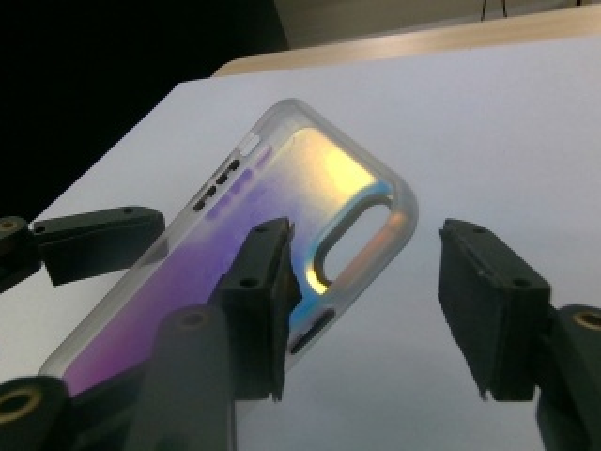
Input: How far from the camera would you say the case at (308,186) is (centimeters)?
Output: 13.3 centimeters, roughly.
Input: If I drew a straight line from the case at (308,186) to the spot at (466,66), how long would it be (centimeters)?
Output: Straight line: 27.6 centimeters.
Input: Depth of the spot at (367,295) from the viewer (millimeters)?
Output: It's 224 millimeters away.
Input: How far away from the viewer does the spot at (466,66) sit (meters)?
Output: It's roughly 0.337 meters from the lens.
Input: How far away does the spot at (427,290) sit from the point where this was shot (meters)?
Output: Its depth is about 0.211 meters.
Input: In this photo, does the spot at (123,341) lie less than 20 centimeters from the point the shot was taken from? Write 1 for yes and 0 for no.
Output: 1
